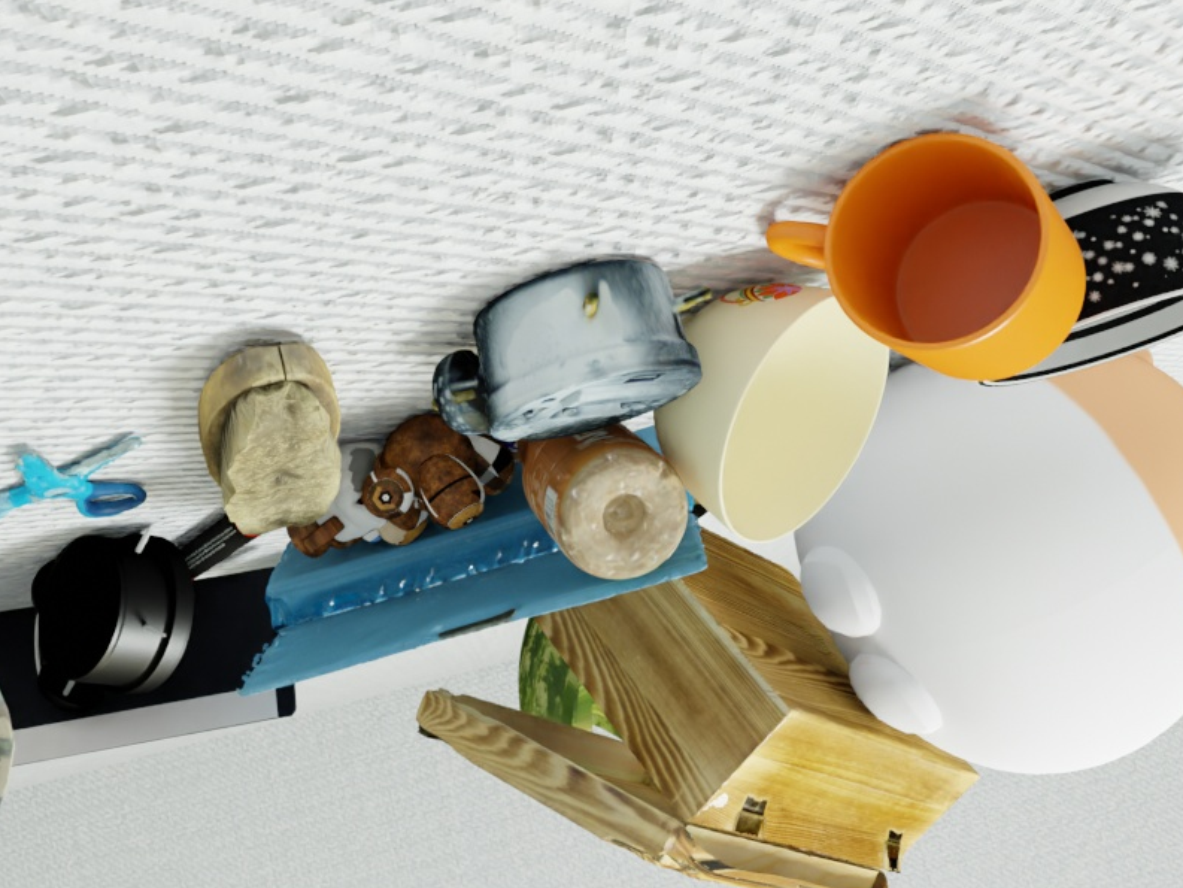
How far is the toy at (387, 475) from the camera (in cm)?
69.2
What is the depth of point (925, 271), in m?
0.486
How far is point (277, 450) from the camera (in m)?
0.566
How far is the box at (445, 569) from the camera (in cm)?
69.7
